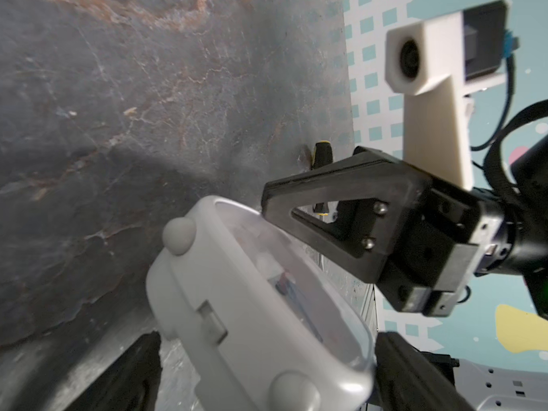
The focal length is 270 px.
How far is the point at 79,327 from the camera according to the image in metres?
0.09

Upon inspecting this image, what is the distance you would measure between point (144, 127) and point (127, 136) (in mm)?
10

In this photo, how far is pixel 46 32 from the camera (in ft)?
0.28

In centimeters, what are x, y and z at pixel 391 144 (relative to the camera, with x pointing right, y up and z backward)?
(27.9, 13.6, -65.2)

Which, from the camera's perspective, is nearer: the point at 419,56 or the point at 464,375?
the point at 419,56

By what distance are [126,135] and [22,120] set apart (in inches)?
1.40

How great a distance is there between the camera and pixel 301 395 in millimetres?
67

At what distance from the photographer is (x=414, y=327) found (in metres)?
0.71

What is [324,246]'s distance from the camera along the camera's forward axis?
0.17 metres

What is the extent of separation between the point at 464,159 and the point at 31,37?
0.632ft

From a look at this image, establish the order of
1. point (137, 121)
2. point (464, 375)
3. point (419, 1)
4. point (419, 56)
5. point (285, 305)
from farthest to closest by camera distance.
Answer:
1. point (419, 1)
2. point (464, 375)
3. point (419, 56)
4. point (137, 121)
5. point (285, 305)

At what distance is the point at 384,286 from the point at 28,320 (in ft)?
0.55

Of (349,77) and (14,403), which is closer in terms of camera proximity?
(14,403)

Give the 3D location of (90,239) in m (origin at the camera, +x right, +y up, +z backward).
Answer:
(-0.068, -0.012, -0.097)

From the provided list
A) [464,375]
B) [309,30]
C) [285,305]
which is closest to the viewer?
[285,305]

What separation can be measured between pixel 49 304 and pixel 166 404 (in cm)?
7.2

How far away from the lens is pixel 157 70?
5.00 inches

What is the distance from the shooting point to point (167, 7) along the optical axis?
0.13 metres

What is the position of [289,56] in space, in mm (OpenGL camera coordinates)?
(16, 149, -284)

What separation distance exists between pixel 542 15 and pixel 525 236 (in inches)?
23.89

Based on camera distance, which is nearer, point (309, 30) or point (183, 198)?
point (183, 198)

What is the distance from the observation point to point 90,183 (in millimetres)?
98

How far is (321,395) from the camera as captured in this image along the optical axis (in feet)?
0.23
